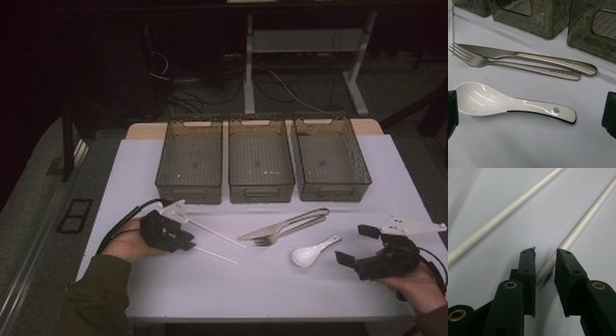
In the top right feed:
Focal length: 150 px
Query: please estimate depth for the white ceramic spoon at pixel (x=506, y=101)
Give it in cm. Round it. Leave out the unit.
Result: 17
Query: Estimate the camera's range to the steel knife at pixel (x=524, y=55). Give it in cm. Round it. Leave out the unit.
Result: 22
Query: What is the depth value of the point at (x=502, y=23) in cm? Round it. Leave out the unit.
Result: 30
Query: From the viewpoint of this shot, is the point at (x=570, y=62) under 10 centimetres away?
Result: No.
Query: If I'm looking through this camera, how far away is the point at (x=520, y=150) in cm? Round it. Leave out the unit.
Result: 14
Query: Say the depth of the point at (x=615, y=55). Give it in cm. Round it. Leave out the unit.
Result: 20
